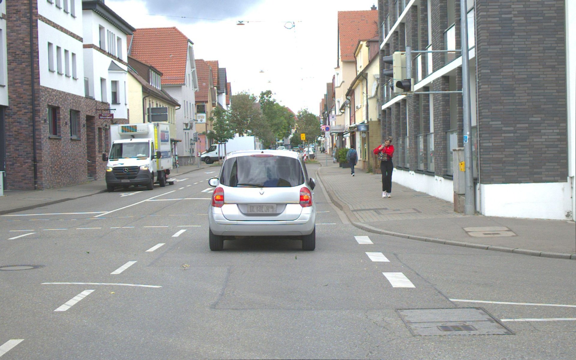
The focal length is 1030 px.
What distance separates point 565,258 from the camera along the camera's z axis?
50.9ft

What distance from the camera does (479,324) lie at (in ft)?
30.0

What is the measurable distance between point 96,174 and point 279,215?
38321mm

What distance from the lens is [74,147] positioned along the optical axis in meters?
47.1

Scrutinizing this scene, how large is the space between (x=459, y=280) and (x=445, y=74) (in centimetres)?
1700

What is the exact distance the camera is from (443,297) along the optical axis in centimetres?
1054

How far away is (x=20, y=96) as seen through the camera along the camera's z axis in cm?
4288

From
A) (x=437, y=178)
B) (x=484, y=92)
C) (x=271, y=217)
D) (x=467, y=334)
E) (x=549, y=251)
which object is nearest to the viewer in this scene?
(x=467, y=334)

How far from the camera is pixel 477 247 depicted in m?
16.8

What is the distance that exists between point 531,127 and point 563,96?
2.94 feet

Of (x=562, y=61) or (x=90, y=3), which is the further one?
(x=90, y=3)

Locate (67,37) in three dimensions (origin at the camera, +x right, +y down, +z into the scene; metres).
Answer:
(-9.90, -6.22, 46.52)

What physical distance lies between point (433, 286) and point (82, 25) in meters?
40.9

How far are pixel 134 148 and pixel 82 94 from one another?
484 cm

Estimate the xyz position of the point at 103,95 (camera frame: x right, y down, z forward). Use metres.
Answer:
(-9.79, -4.29, 54.97)

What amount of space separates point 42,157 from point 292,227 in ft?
97.9

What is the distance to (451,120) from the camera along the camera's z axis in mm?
27366

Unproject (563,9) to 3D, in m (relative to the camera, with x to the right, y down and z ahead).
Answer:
(5.61, -3.37, 20.81)

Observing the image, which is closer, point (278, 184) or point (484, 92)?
point (278, 184)

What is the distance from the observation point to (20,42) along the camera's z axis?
42843 millimetres

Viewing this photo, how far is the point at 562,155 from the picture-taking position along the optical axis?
2089 cm

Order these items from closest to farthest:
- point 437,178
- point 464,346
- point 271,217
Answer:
point 464,346, point 271,217, point 437,178
